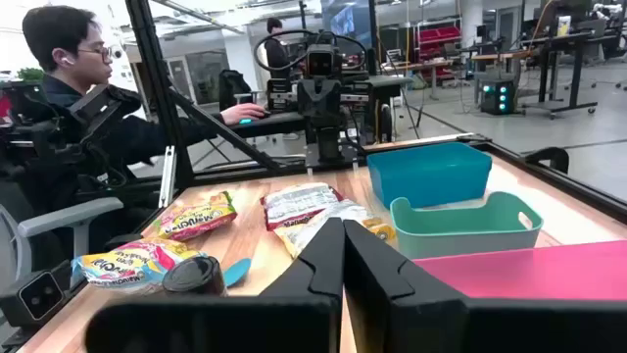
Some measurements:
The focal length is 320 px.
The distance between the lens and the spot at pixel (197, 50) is 454.6 cm.
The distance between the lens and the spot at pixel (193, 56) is 456.4 cm.
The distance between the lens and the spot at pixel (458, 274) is 29.5 cm.
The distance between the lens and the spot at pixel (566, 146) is 311.7 cm.
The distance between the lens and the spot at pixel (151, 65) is 67.4 cm.
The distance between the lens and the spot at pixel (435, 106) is 513.5 cm.
